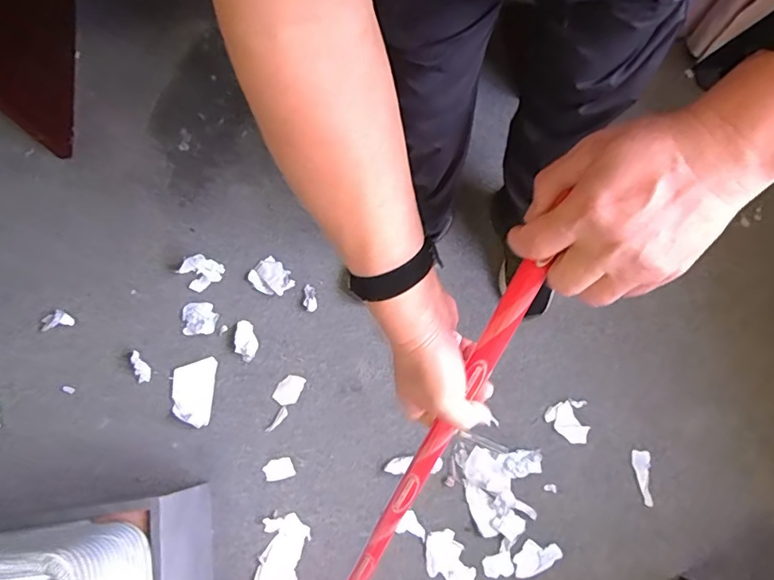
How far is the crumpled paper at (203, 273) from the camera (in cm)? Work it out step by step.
Opposite edges: (182, 261), (220, 281)
Actual size ≈ 9.6 cm
Size in the image = √((220 − 182)² + (281 − 261)²) = 43 px
Focal length ≈ 520 px
Distance from the camera = focal length × actual size / size in the image = 520 × 9.6 / 43 = 116.1 cm
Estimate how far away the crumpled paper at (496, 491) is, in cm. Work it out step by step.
Opposite edges: (509, 452), (509, 545)
Actual size ≈ 18.6 cm
Size in the image = 545 − 452 = 93 px
Distance from the camera = focal length × actual size / size in the image = 520 × 18.6 / 93 = 104.0 cm
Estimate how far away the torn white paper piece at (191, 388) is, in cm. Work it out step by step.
Opposite edges: (205, 358), (196, 428)
Actual size ≈ 15.1 cm
Size in the image = √((205 − 196)² + (428 − 358)²) = 71 px
Distance from the camera = focal length × actual size / size in the image = 520 × 15.1 / 71 = 110.6 cm
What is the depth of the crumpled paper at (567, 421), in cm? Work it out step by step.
Opposite edges: (547, 408), (587, 442)
Actual size ≈ 10.9 cm
Size in the image = √((587 − 547)² + (442 − 408)²) = 52 px
Distance from the camera = focal length × actual size / size in the image = 520 × 10.9 / 52 = 109.0 cm
